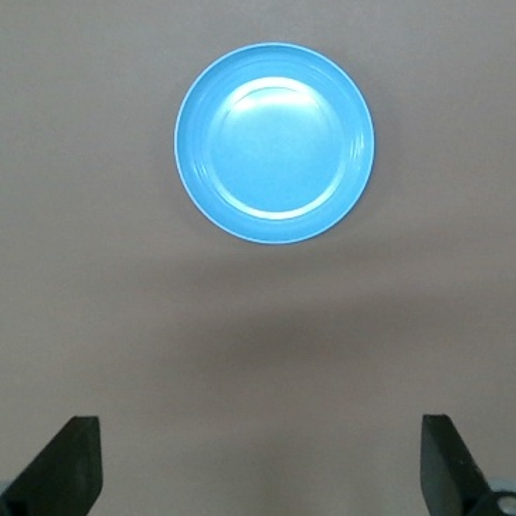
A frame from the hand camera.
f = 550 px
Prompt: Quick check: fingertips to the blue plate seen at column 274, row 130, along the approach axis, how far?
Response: Roughly 400 mm

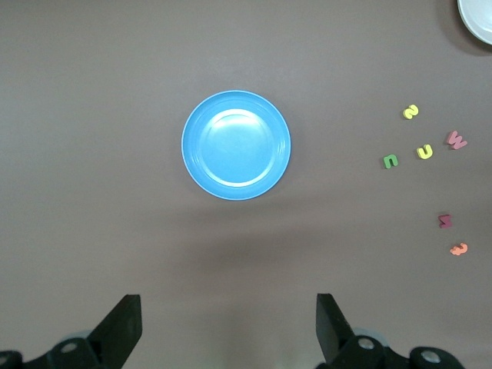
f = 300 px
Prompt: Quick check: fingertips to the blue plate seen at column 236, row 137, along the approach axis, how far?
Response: Roughly 400 mm

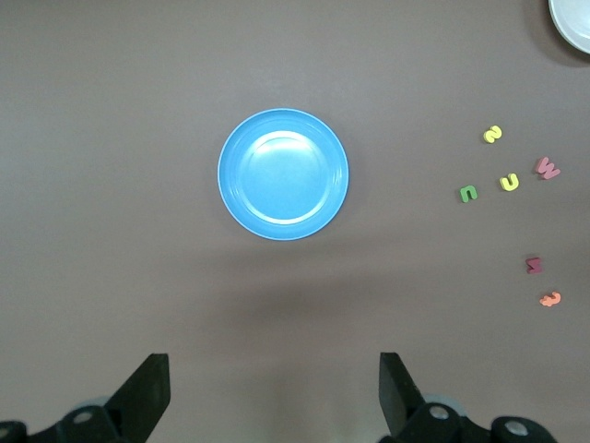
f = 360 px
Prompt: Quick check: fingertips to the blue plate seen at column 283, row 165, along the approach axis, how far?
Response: Roughly 400 mm

